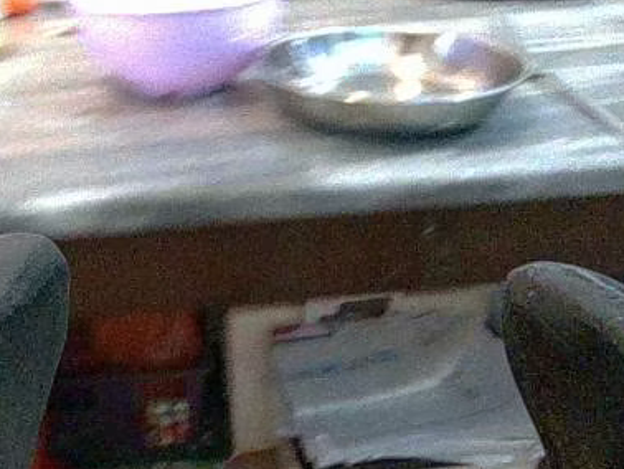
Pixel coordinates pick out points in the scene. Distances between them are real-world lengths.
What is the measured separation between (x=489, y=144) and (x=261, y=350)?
25.50 inches

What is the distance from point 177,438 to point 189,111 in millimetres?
779

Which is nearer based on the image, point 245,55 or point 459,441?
point 245,55

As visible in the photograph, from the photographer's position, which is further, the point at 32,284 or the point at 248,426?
the point at 248,426

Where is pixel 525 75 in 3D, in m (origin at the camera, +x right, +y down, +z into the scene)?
(0.122, -0.092, 0.402)

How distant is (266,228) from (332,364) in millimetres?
586

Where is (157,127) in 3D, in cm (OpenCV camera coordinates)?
(-9.2, -6.3, 39.6)

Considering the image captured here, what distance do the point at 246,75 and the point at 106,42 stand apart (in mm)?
104

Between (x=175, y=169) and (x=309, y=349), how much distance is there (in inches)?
23.51

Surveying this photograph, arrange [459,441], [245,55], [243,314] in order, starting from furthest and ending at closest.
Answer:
[243,314], [459,441], [245,55]

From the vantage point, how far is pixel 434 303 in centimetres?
100.2

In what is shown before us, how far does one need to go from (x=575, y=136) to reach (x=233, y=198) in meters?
0.201

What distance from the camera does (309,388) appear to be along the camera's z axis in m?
0.850

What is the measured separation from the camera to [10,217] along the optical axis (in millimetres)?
308

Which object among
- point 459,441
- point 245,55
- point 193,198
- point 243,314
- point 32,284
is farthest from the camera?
point 243,314

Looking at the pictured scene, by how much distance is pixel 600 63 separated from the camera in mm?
515

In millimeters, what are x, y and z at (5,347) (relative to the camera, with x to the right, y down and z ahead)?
(-34, 13, 73)

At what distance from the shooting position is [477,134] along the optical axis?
15.35 inches

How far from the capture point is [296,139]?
0.382 metres

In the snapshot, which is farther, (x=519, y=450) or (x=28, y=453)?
(x=519, y=450)

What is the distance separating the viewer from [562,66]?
0.504 metres

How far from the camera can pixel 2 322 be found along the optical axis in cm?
7.2

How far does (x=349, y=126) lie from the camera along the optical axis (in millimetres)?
366
